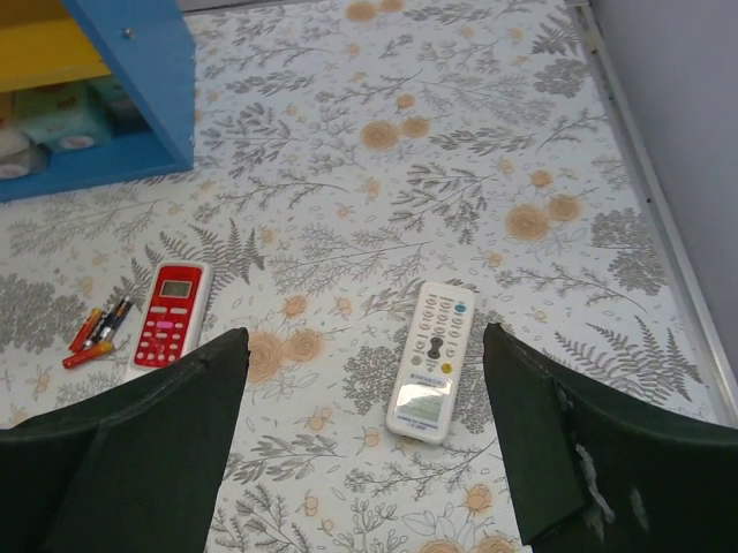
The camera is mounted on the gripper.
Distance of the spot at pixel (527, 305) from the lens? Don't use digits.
Forty centimetres
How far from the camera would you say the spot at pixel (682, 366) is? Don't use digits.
Thirty-seven centimetres
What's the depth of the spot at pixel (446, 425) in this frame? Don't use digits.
Thirty-five centimetres
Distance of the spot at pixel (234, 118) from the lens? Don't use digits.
Fifty-one centimetres
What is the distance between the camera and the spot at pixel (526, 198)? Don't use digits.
Forty-five centimetres
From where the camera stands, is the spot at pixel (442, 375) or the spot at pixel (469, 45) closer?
The spot at pixel (442, 375)
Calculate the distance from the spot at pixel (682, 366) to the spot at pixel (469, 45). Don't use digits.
Forty-one centimetres
